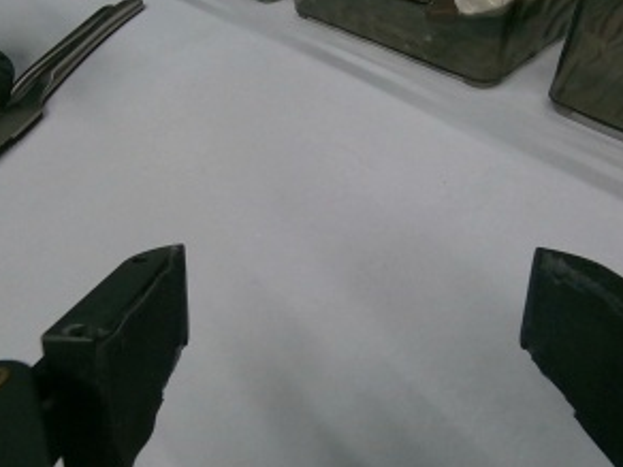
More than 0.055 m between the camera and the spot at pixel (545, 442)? yep
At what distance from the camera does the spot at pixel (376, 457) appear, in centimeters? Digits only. 12.2
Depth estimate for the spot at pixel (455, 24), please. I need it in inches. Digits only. 8.4
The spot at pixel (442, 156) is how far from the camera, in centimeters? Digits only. 19.5
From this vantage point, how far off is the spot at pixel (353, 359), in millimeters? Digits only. 141
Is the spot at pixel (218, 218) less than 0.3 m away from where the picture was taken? yep
